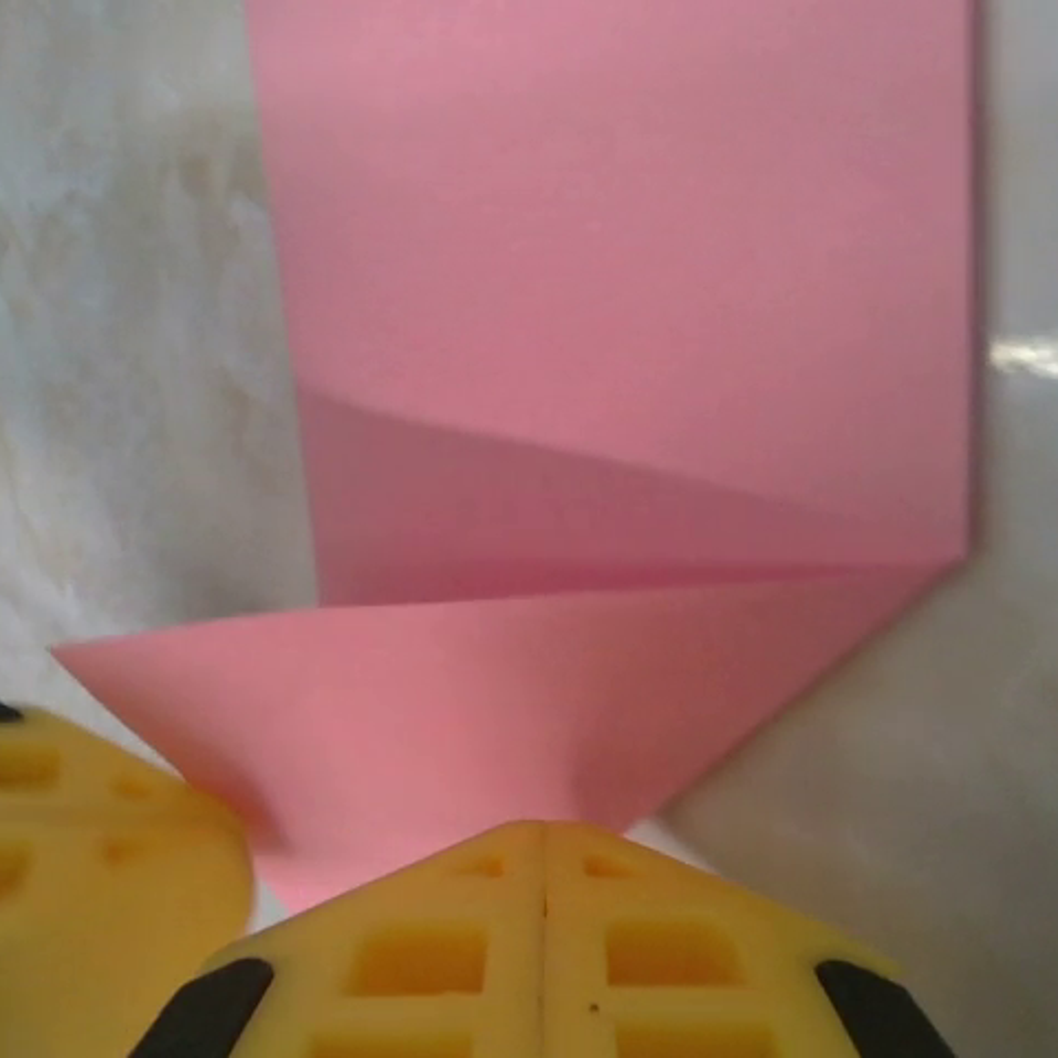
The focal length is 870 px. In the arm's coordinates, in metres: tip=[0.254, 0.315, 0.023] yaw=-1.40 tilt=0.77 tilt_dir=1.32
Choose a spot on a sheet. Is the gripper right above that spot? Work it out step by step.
Sheet: at (611, 331)
Going straight down, the gripper lands at: (623, 822)
Offset right in the picture ≈ 0.000 m
Offset up in the picture ≈ 0.057 m
Picture right, in the arm's axes = (cos(yaw), sin(yaw)) = (cos(-1.40), sin(-1.40)) = (0.170, -0.985)
Picture up, in the arm's axes = (-sin(yaw), cos(yaw)) = (0.985, 0.170)
Move = offset right × picture right + offset up × picture up = 0.000 × (0.170, -0.985) + 0.057 × (0.985, 0.170) = (0.056, 0.010) m
Target = tip + move = (0.254, 0.315) + (0.056, 0.010) = (0.310, 0.325) m
Distance to move = √(0.056² + 0.010²) = 0.057 m
Lined up (within 0.02 m)? 0.057 ≥ 0.02, so no
